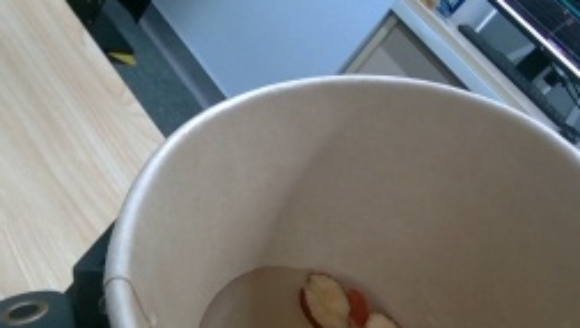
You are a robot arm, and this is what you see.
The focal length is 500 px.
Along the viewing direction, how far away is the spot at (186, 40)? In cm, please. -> 182.2 cm
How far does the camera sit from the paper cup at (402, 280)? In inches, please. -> 4.9 in
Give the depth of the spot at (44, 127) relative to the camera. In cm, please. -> 39.6 cm
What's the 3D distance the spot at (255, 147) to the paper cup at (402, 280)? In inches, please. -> 2.2 in
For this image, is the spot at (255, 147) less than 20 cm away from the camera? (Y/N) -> Y
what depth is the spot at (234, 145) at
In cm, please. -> 9.4 cm
